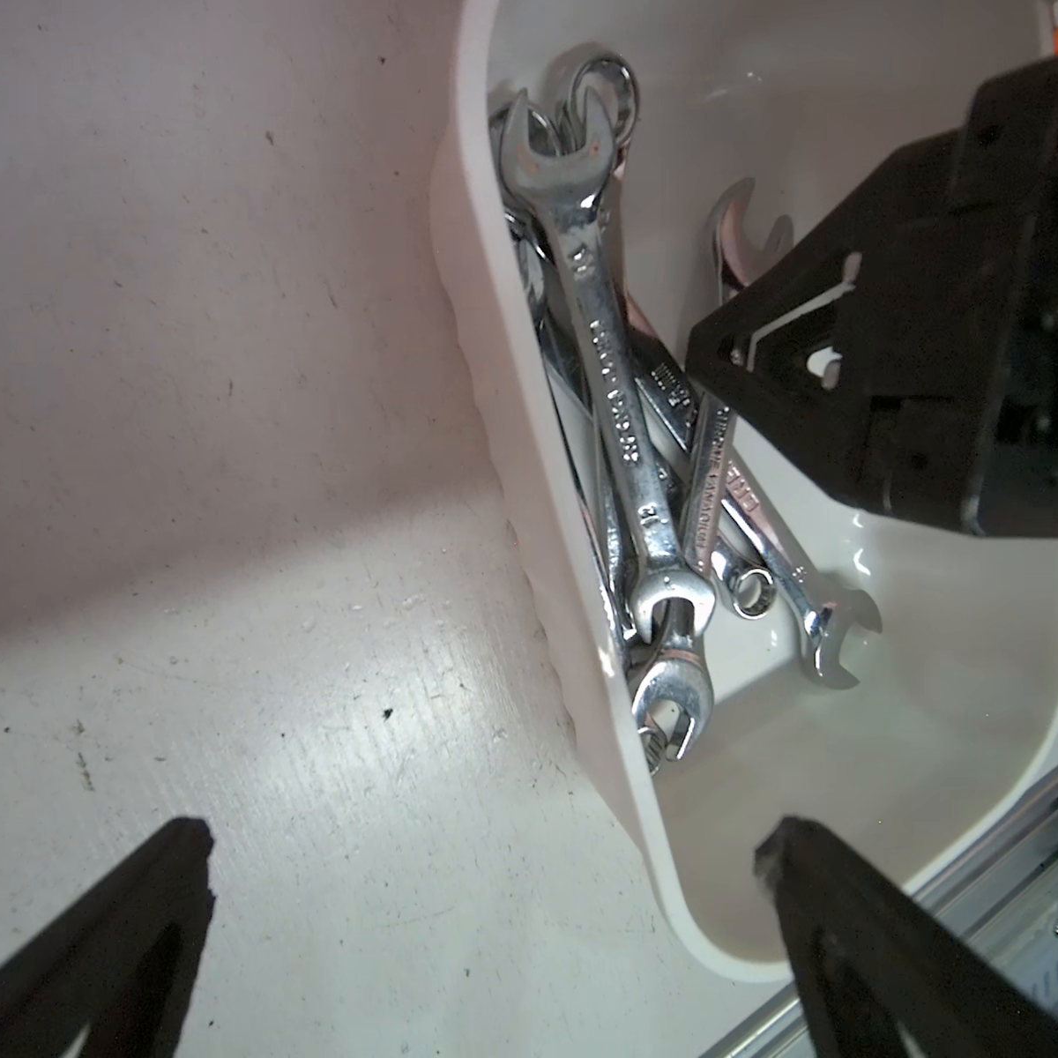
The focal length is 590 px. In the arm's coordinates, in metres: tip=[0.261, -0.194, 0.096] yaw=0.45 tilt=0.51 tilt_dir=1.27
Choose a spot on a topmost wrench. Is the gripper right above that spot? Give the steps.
Topmost wrench: at (555, 185)
Where the gripper would land: (385, 675)
Offset right in the picture ≈ 0.044 m
Offset up in the picture ≈ 0.128 m
Picture right, in the arm's axes = (cos(yaw), sin(yaw)) = (cos(0.45), sin(0.45)) = (0.900, 0.435)
Picture up, in the arm's axes = (-sin(yaw), cos(yaw)) = (-0.435, 0.900)
Move = offset right * picture right + offset up * picture up = 0.044 * (0.900, 0.435) + 0.128 * (-0.435, 0.900) = (-0.016, 0.134) m
Target = tip + move = (0.261, -0.194) + (-0.016, 0.134) = (0.245, -0.060) m
Length of the move = sqrt((-0.016)^2 + 0.134^2) = 0.135 m
Lined up (within 0.02 m)? 0.135 >= 0.02, so no
